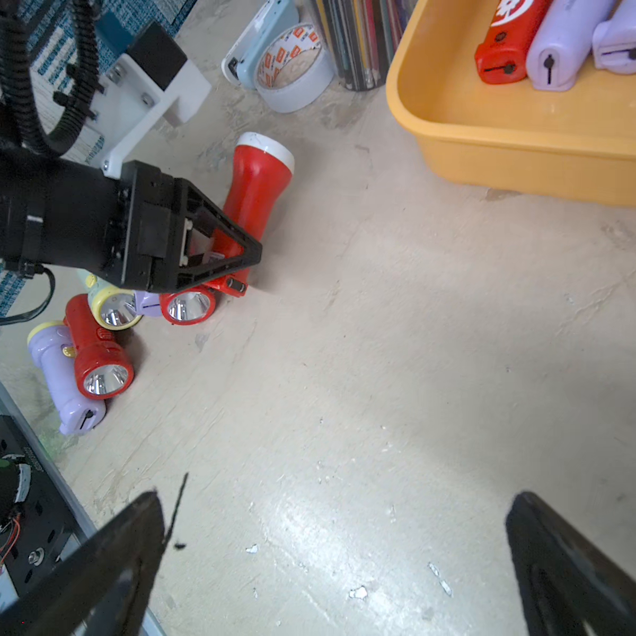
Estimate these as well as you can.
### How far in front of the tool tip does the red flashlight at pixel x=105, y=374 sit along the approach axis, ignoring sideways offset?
21.4 centimeters.

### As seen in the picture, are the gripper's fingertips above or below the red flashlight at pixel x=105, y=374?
Below.

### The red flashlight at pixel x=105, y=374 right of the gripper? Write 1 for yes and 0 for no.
0

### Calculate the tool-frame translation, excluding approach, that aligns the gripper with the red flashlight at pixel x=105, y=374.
Left by 22.2 centimeters, then down by 10.9 centimeters.

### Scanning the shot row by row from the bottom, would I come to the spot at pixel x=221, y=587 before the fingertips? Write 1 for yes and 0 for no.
1.

